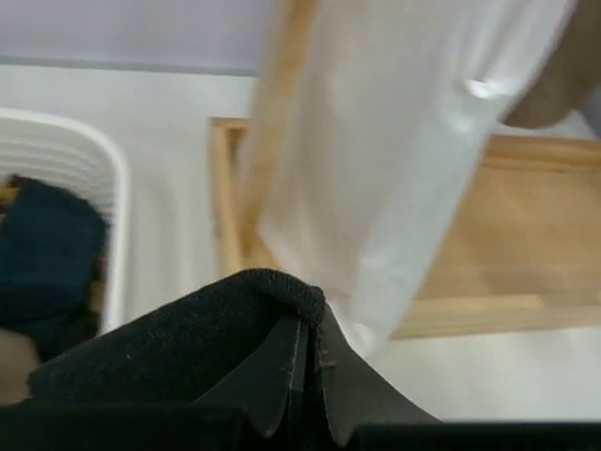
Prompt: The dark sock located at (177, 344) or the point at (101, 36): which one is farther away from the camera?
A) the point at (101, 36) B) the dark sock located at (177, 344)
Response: A

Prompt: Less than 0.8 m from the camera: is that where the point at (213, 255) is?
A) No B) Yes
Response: B

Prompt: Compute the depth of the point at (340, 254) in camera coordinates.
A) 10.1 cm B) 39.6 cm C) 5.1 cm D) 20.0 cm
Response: B

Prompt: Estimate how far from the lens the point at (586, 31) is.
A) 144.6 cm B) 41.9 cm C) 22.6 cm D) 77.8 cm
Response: B

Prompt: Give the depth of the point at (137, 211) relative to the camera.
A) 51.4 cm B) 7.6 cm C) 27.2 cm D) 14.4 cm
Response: A

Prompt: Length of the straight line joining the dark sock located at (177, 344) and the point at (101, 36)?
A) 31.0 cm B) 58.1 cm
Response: B

